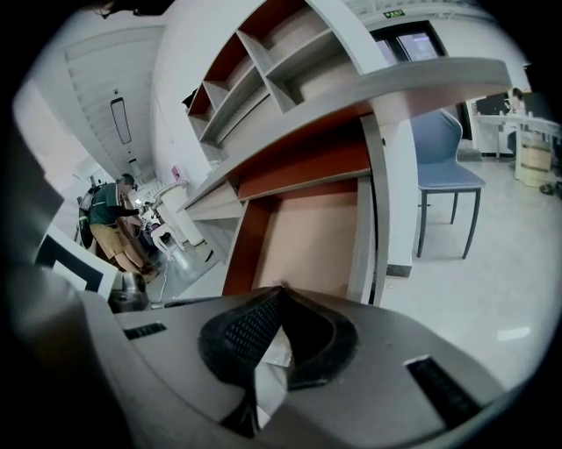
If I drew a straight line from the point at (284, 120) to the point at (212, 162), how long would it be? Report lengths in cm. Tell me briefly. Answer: Going straight from the point at (284, 120) to the point at (212, 162) covers 54.5 centimetres.
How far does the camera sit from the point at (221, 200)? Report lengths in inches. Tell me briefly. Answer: The point at (221, 200) has a depth from the camera of 10.9 inches.
